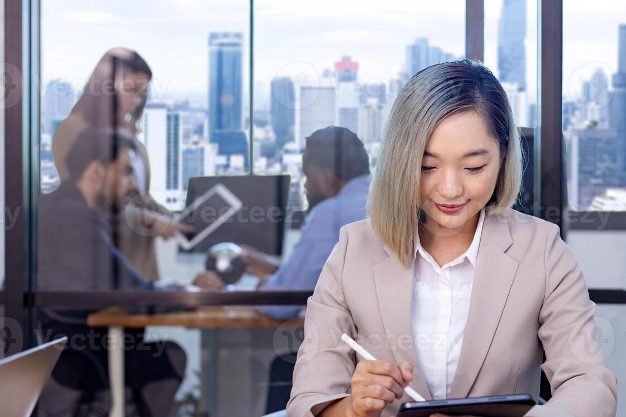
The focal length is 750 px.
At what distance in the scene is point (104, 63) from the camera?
2845 millimetres

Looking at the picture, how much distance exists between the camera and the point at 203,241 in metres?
2.88

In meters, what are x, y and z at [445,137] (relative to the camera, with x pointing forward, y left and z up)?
(1.60, -0.28, 0.15)

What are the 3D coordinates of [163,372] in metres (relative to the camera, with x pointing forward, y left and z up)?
(2.99, 0.59, -0.65)

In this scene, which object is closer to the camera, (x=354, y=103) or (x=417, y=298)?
(x=417, y=298)

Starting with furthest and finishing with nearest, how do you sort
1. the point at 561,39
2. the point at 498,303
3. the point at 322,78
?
1. the point at 322,78
2. the point at 561,39
3. the point at 498,303

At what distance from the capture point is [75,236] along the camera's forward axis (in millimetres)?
2810

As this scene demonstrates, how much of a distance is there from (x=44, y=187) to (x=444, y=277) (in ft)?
5.55

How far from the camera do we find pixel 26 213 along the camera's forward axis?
2.65 m

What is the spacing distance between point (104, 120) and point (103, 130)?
37 mm

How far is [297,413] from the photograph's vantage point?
1479 mm

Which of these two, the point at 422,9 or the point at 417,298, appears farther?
the point at 422,9

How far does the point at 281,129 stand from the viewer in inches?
112

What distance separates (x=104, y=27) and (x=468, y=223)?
1.73 metres

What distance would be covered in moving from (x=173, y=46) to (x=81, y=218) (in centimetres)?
73

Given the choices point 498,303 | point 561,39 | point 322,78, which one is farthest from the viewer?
point 322,78

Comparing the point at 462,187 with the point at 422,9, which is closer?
the point at 462,187

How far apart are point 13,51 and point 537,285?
6.36 ft

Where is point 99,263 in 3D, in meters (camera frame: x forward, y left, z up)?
(2.82, 0.79, -0.20)

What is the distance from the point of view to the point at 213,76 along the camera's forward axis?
9.36 ft

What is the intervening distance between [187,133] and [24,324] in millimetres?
907

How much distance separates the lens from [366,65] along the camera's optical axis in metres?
2.80

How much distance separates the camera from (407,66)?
2.78m
